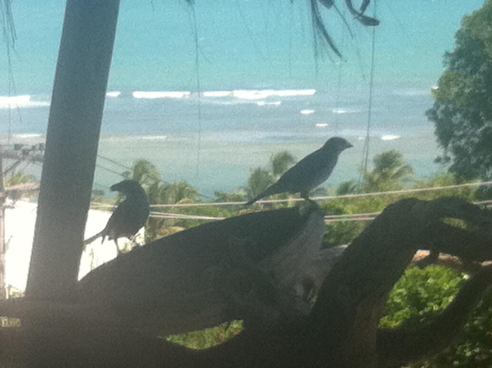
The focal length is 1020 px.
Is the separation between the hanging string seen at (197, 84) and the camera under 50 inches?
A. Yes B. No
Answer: B
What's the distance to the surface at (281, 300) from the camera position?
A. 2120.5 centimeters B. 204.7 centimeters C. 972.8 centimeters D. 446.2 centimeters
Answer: B
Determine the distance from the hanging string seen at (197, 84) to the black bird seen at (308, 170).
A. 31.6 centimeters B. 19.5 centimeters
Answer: A
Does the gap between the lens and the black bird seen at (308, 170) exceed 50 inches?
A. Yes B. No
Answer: A
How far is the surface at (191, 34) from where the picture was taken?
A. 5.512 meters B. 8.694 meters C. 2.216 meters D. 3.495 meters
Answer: C
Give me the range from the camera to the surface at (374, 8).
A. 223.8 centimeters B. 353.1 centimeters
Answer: A
